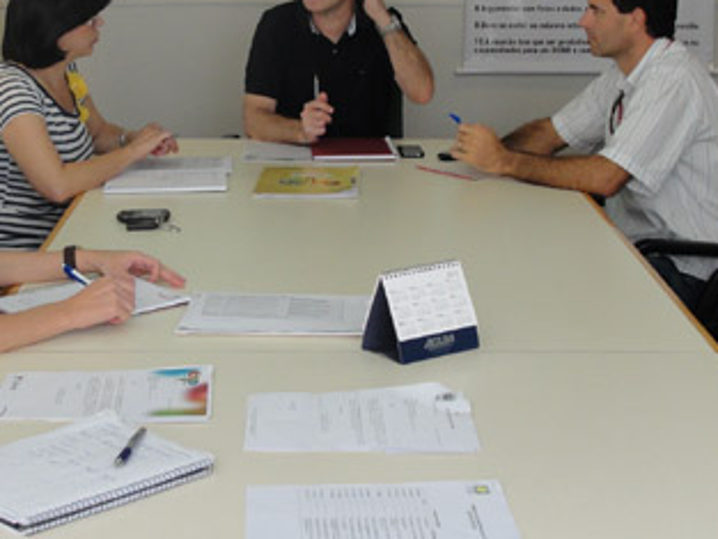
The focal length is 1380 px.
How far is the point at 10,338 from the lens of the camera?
220 cm

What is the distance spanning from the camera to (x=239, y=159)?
394 centimetres

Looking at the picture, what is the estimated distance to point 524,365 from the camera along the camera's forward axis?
2185 mm

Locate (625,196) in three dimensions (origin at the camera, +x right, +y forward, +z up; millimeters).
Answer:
(718, 3794, 200)

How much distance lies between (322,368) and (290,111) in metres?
2.38

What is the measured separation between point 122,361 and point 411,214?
121cm

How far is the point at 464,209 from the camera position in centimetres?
332

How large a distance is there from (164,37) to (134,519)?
3.87m

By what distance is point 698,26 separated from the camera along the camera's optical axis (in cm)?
527

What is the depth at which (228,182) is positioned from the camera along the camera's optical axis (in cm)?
360

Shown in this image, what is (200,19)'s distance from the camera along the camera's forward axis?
17.3 feet

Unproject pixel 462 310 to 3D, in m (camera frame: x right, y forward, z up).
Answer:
(0.16, 2.21, -0.06)

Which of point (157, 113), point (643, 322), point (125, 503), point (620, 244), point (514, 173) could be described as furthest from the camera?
point (157, 113)

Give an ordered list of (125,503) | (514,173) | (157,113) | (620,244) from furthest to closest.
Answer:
1. (157,113)
2. (514,173)
3. (620,244)
4. (125,503)

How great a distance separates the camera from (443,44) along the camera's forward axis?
17.4 ft

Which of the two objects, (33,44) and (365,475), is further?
(33,44)

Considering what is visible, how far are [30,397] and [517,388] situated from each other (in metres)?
0.72

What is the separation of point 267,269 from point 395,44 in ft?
5.63

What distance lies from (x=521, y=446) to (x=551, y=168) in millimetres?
1831

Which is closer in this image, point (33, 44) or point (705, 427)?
point (705, 427)

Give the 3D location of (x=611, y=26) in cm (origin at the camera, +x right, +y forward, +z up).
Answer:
(66, 364, 64)

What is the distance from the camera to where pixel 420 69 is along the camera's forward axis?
4297 mm

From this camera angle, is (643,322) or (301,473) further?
(643,322)
